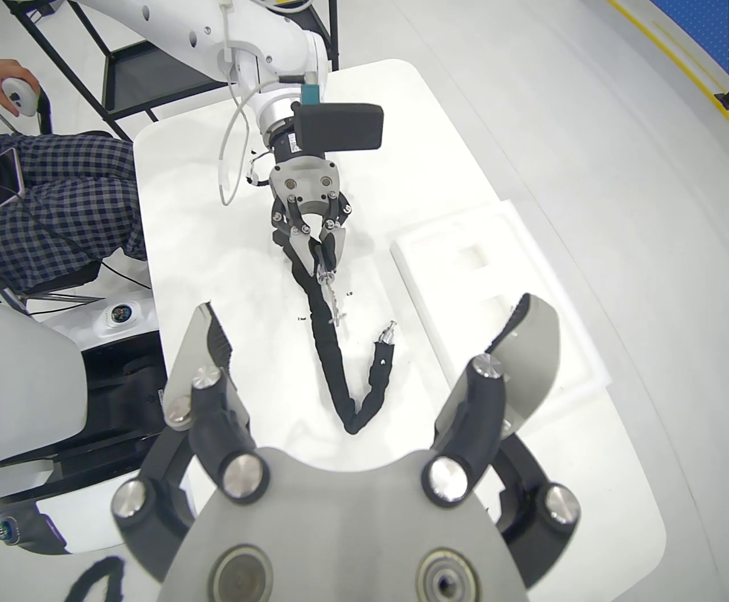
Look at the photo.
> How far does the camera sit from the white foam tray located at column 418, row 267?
Roughly 39.7 cm.
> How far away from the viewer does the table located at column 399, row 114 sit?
Roughly 51.7 cm.
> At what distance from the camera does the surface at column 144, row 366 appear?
Roughly 68.0 cm.
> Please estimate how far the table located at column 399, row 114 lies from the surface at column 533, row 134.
Roughly 124.1 cm.
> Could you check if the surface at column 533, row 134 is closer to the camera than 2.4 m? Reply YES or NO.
YES.
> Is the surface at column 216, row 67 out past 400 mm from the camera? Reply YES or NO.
NO.
